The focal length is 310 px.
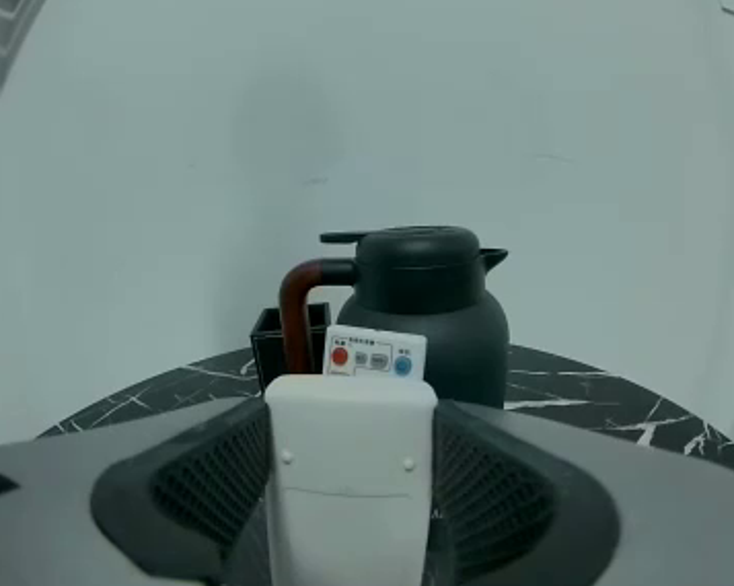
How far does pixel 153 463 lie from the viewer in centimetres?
5.2

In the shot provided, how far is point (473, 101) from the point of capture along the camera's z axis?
1.532ft

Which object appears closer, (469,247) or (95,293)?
(469,247)

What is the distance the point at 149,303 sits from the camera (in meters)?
0.683

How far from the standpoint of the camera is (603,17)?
14.71 inches

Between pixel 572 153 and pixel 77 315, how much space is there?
1.343 meters

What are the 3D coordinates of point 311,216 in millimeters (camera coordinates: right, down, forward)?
(-105, -142, 564)

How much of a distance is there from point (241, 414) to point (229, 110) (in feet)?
2.109

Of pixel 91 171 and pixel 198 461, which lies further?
pixel 91 171

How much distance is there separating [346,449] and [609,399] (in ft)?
1.262

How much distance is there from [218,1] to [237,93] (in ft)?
0.796

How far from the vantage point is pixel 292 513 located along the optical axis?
3.93 inches

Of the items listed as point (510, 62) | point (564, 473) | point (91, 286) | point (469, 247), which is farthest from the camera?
point (91, 286)

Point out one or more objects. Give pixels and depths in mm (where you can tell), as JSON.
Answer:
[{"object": "remotes", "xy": [373, 356], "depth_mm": 151}, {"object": "white remote control", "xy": [350, 541]}]

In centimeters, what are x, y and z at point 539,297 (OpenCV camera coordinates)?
(32.5, 1.4, 54.8)

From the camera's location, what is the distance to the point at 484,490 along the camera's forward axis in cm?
7.1

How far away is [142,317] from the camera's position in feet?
2.296

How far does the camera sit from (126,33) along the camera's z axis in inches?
19.40
